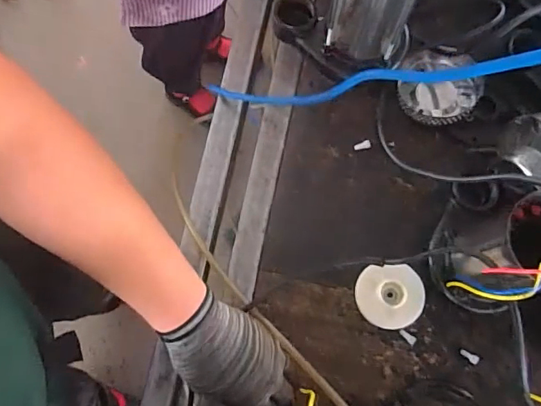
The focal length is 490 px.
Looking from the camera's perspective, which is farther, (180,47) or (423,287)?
(180,47)

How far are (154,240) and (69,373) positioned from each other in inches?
34.19

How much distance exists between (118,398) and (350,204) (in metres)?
0.939

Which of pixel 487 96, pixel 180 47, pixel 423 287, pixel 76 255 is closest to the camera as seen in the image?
pixel 76 255

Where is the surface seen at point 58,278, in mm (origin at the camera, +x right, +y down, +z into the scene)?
(-517, 186, 1185)

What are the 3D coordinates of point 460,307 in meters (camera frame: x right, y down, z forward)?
(0.232, 0.127, 0.589)

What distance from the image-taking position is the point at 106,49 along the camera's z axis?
1551mm

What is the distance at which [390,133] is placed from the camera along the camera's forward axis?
0.641m

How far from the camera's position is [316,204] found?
62.6 centimetres

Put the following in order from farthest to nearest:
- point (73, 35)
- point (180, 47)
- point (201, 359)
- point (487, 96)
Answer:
point (73, 35)
point (180, 47)
point (487, 96)
point (201, 359)

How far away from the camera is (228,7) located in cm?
136.3

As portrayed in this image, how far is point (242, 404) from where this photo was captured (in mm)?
476

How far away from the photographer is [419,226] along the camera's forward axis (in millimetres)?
614

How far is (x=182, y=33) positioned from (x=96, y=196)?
2.770ft

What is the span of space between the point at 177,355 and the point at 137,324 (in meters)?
0.823

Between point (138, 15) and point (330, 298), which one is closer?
point (330, 298)

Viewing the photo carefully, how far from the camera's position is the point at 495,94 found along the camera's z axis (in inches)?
25.52

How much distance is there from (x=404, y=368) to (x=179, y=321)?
0.287m

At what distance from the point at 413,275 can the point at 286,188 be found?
19.1 centimetres

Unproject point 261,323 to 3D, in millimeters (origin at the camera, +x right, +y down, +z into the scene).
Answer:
(-10, 132, 526)

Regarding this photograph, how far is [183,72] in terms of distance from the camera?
1.236 m

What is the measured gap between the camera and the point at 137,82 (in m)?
1.603
